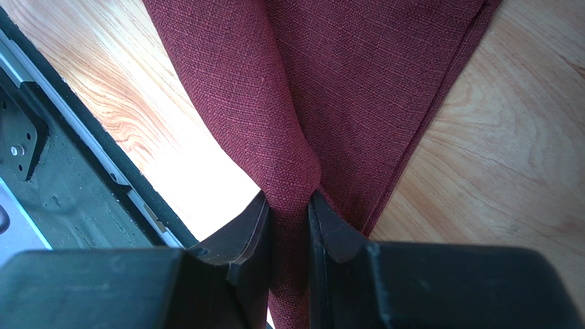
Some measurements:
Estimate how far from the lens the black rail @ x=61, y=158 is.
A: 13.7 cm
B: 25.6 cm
B
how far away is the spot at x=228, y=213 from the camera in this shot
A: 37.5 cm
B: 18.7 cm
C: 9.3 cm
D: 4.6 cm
B
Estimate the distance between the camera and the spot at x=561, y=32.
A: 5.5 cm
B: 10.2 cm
B
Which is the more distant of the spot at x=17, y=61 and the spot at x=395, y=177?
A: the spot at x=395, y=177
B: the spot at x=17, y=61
B
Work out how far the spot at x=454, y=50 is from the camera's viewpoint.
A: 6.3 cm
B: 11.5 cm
B
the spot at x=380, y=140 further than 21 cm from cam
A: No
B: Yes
A
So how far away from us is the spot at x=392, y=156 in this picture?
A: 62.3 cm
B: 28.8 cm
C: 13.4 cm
C
